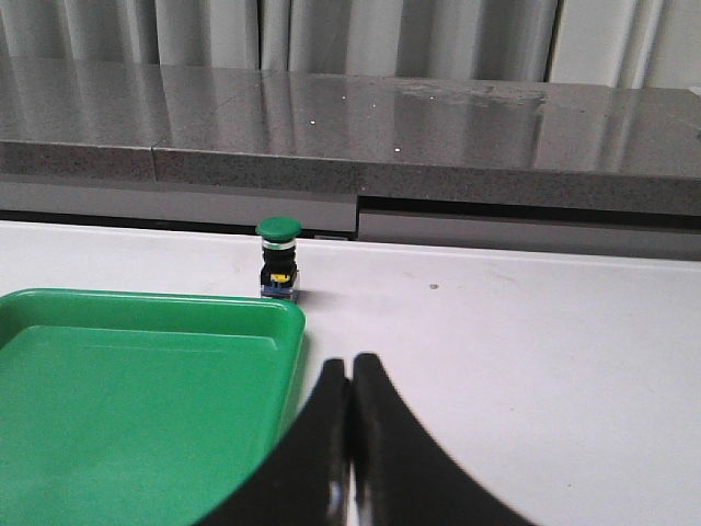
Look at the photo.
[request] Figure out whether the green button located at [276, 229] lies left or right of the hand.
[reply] left
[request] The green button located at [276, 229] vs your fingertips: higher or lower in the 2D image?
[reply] higher
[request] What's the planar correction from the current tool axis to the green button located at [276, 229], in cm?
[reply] left by 6.3, down by 7.3
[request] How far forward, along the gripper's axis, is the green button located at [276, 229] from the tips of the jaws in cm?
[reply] 33.9
